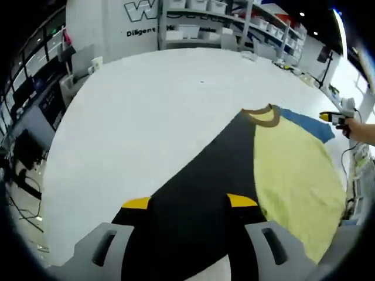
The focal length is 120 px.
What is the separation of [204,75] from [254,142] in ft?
0.996

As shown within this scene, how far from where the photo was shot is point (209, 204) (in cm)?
13.8

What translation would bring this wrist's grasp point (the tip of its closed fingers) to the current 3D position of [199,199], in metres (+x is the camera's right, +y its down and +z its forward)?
(0.014, 0.024, 0.018)

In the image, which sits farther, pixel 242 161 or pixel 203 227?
pixel 242 161

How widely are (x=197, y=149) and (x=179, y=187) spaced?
0.072 meters

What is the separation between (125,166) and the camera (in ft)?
0.595

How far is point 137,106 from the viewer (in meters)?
0.275

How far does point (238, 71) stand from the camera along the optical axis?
1.559ft

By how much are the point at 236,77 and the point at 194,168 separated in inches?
16.26

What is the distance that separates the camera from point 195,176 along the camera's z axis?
178 millimetres

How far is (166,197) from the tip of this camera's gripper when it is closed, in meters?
0.041

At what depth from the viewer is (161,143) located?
21.3cm

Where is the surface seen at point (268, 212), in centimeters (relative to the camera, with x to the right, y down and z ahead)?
(12.2, 11.3, 14.0)

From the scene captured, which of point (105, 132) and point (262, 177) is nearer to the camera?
point (262, 177)

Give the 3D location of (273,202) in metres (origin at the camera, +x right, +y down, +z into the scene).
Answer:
(0.135, 0.101, 0.150)

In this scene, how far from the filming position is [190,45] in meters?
1.906

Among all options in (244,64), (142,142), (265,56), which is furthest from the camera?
(265,56)

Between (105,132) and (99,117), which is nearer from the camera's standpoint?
(105,132)

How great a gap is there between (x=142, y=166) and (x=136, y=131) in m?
0.081

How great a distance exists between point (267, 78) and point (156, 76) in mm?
537

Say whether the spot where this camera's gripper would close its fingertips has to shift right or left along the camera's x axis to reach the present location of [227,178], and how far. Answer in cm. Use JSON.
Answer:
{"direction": "right", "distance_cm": 6.0}

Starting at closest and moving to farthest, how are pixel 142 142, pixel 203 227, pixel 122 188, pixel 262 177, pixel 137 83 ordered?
pixel 203 227, pixel 122 188, pixel 262 177, pixel 142 142, pixel 137 83

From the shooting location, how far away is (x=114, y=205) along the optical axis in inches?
5.50

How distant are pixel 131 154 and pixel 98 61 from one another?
69.0 centimetres

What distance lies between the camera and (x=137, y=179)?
0.171 metres

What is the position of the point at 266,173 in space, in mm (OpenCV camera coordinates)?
(133, 59, 182)

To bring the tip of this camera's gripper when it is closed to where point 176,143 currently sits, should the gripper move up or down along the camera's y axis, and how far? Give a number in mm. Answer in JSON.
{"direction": "up", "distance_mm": 45}
